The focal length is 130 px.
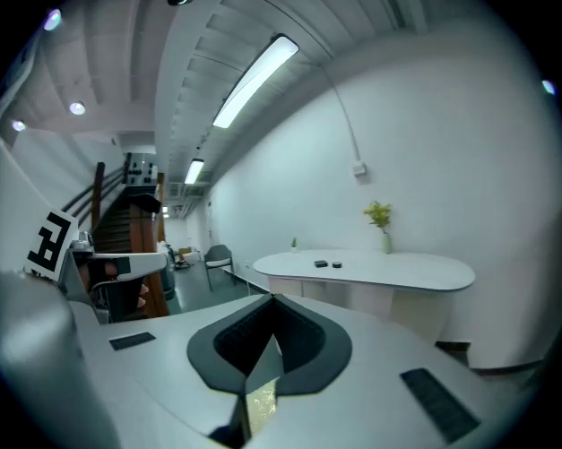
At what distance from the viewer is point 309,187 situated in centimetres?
111.1

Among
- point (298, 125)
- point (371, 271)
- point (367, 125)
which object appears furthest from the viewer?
point (298, 125)

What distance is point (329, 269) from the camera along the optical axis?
24.56 inches

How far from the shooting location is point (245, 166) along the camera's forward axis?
1750mm

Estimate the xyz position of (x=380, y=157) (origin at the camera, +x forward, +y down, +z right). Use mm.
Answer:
(699, -431, 635)

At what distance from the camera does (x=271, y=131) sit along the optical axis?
1346 millimetres

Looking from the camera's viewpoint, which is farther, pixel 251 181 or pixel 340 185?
pixel 251 181

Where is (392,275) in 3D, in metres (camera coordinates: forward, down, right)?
(0.428, 0.201, 0.443)

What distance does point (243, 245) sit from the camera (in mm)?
1999

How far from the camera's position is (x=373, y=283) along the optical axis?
41.8 centimetres

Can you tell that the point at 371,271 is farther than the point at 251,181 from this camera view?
No

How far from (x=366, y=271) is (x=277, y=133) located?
4.799 feet

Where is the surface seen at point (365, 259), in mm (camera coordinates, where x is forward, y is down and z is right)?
(671, 194, 472)

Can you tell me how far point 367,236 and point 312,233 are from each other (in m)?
0.448

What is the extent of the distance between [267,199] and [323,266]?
1.042 meters

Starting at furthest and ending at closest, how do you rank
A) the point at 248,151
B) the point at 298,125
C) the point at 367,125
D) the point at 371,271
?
the point at 248,151
the point at 298,125
the point at 367,125
the point at 371,271

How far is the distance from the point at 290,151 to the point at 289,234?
0.805 m

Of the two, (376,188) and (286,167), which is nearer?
(376,188)

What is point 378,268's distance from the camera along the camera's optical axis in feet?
1.714

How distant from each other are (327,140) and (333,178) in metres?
0.321

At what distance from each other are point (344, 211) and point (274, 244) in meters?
0.848

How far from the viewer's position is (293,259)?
886 mm

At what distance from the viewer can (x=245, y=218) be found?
6.135 feet
